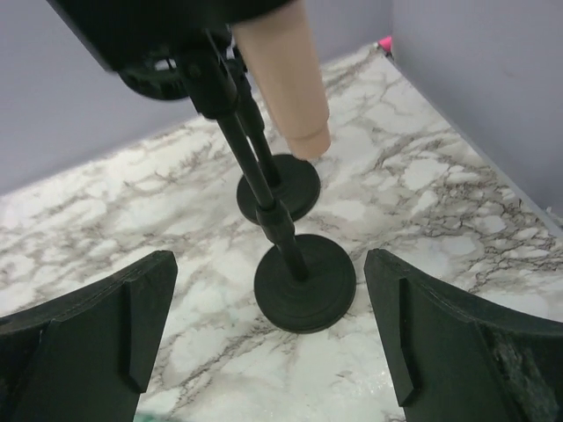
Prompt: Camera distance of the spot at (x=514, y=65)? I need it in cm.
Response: 36.5 cm

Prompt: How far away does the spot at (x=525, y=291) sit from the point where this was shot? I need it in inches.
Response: 12.7 in

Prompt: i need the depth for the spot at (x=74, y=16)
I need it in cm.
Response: 12.3 cm

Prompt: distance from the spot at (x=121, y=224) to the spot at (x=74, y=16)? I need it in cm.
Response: 40.6 cm

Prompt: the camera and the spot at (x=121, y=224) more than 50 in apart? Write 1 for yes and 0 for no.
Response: 0

